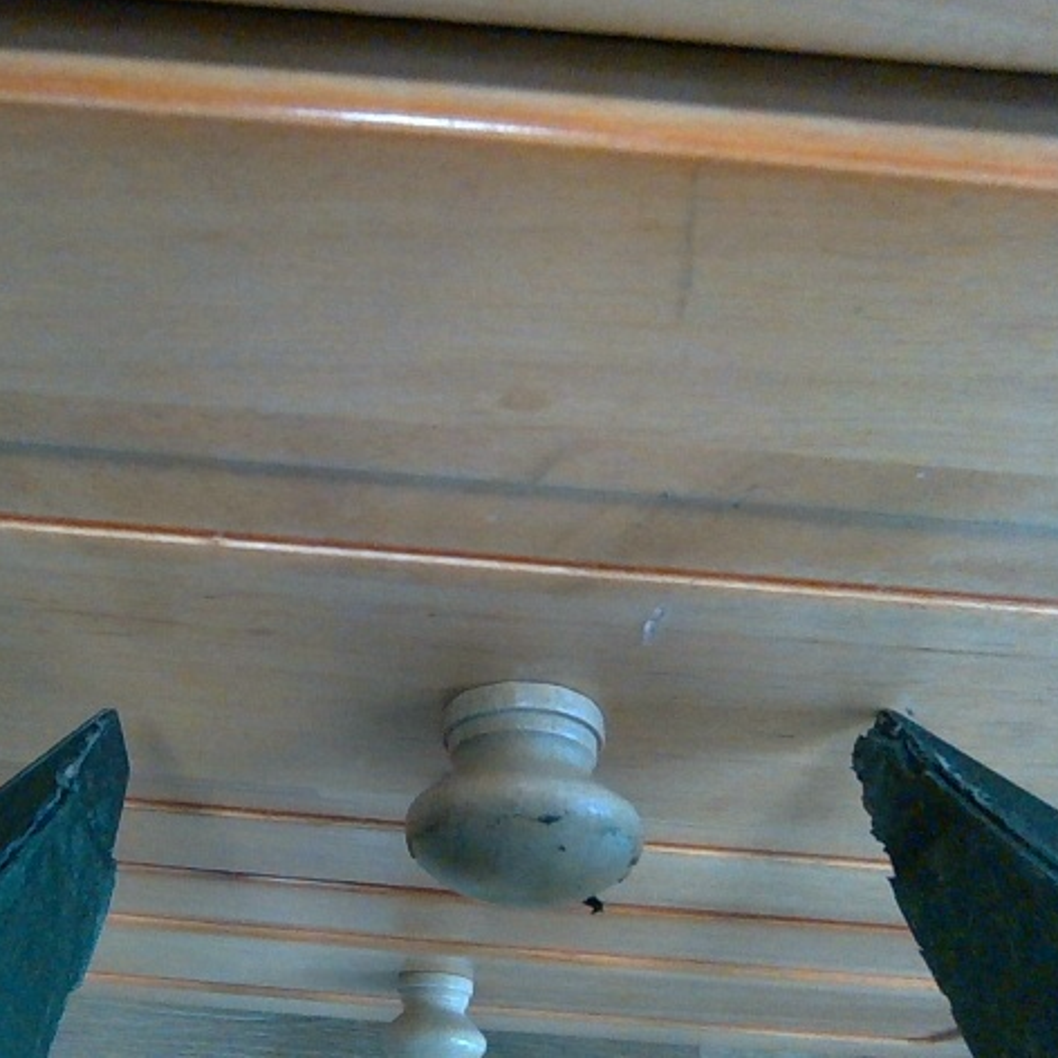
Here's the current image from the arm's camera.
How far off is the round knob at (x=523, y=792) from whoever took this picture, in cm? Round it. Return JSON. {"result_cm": 9}
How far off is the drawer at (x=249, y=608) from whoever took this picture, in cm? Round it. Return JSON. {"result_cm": 9}
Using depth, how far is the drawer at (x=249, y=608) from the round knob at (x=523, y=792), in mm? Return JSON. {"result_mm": 32}
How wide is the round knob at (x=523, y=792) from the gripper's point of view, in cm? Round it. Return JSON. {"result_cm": 2}
